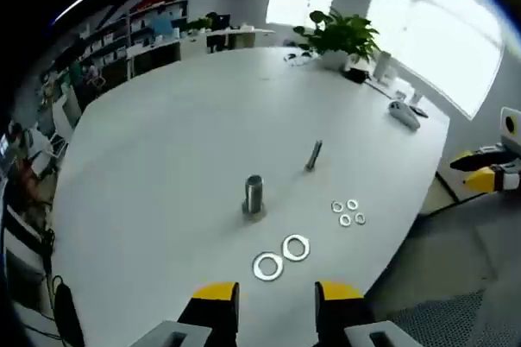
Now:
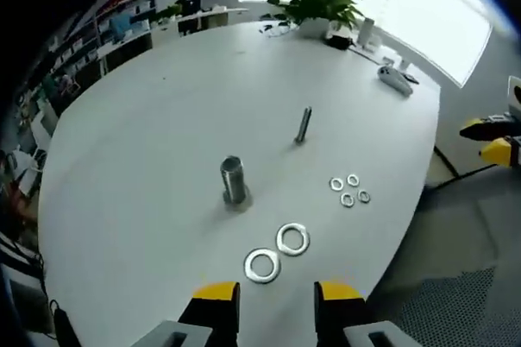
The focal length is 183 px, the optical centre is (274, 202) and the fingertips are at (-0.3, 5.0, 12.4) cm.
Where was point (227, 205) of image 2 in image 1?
[244, 215]
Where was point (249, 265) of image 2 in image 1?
[257, 265]
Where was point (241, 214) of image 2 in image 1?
[255, 223]
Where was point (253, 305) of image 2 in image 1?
[257, 300]
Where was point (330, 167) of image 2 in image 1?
[335, 192]
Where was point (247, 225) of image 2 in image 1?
[259, 233]
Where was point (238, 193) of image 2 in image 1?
[255, 205]
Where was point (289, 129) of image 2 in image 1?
[301, 156]
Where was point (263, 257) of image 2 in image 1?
[269, 260]
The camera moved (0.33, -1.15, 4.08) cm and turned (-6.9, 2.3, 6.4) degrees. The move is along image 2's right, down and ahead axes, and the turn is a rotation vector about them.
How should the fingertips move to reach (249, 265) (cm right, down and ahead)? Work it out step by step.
In image 1: (257, 265)
Lens distortion: small
Corrected for the turn = (257, 265) rotated by (6.9, -2.3, -6.4) degrees = (256, 243)
Disparity in y = 243 - 265 = -22 px
Pixels from centre = 243 - 202 = 41 px
Depth = (focal length × move down - pixels from centre × move ahead) / disparity = (183 × (-1.15) - 41 × 4.08) / (-22) = (-210.45 - 167.28) / (-22) = -377.73 / (-22) = 17.2 cm
Right of the camera ≈ -2.4 cm
Down from the camera ≈ 6.2 cm
From the fingertips = (right, down, depth) - fingertips = (-2.4, 6.2, 17.2) - (-0.3, 5.0, 12.4) = (-2.1, 1.2, 4.8) cm
Is that point where the fingertips would close? no
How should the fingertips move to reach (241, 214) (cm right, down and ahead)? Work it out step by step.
In image 1: (255, 223)
Lens distortion: small
Corrected for the turn = (255, 223) rotated by (6.9, -2.3, -6.4) degrees = (249, 203)
Disparity in y = 203 - 214 = -11 px
Pixels from centre = 203 - 202 = 1 px
Depth = (focal length × move down - pixels from centre × move ahead) / disparity = (183 × (-1.15) - 1 × 4.08) / (-11) = (-210.45 - 4.08) / (-11) = -214.53 / (-11) = 19.5 cm
Right of the camera = (x - centre x) × depth / focal length = (241 - 274) × 19.5 / 183 = -3.5 cm
Down from the camera = (y - centre y) × depth / focal length = (214 - 202) × 19.5 / 183 = 1.3 cm
From the fingertips = (right, down, depth) - fingertips = (-3.5, 1.3, 19.5) - (-0.3, 5.0, 12.4) = (-3.2, -3.7, 7.1) cm
Is that point where the fingertips would close? no
